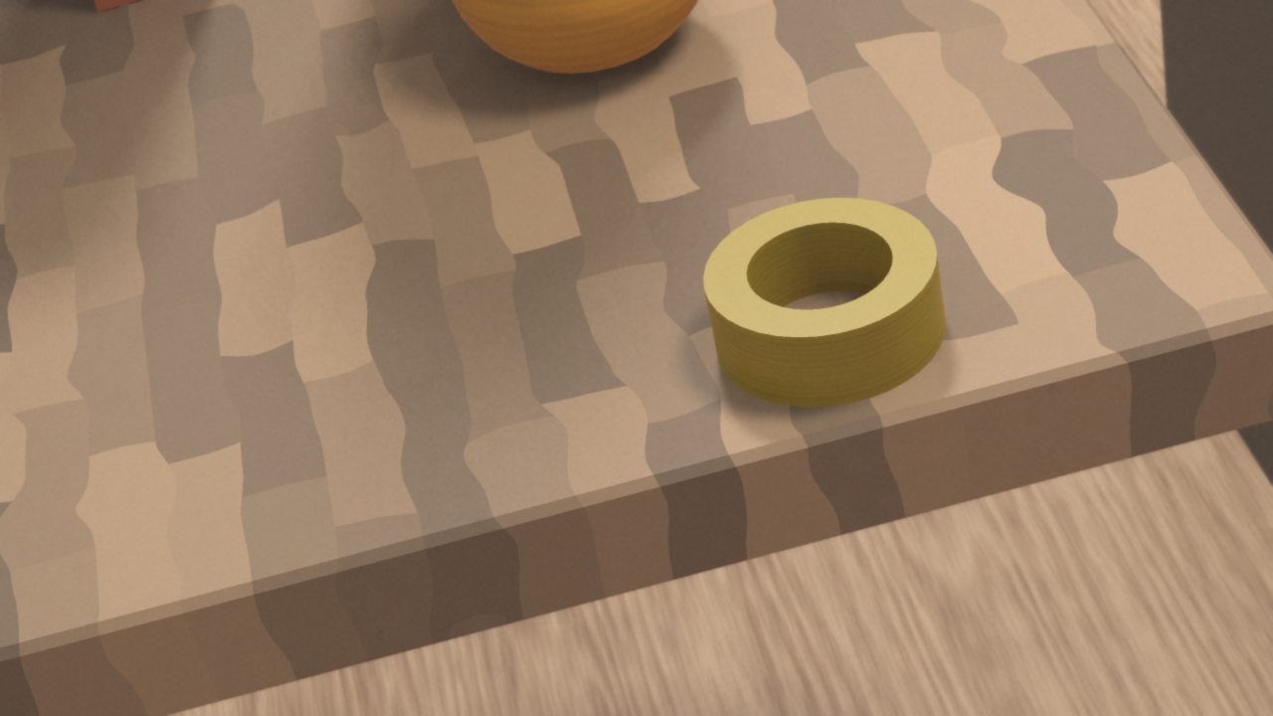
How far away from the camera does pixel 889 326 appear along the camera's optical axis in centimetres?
56.7

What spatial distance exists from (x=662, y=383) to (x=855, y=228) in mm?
55

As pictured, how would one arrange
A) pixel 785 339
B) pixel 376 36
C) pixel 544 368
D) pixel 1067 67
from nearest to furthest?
1. pixel 785 339
2. pixel 544 368
3. pixel 1067 67
4. pixel 376 36

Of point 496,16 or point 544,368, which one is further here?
point 496,16

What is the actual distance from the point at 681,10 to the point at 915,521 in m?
1.01

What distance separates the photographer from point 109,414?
2.028 ft

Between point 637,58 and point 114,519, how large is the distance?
0.19 metres

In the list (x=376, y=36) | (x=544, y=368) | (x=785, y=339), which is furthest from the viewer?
(x=376, y=36)

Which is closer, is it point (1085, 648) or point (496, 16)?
point (496, 16)

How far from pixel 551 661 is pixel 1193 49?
52.4 cm

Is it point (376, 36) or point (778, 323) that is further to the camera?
point (376, 36)

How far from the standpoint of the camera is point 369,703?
5.307 feet

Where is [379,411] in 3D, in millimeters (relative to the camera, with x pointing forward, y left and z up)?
(602, 57, -12)

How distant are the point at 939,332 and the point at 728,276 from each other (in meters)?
0.05

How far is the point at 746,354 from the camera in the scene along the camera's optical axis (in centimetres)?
57.6

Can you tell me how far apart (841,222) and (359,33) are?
0.20 m

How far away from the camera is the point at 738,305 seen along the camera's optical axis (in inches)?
22.73

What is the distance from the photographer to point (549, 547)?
0.57 metres

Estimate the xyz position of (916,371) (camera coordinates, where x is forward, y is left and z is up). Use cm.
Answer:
(57.9, -6.0, -0.3)

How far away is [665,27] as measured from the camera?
682 mm

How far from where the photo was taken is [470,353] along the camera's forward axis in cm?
61.3

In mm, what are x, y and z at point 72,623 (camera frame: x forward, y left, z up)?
(562, 118, -55)

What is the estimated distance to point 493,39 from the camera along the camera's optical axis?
26.87 inches
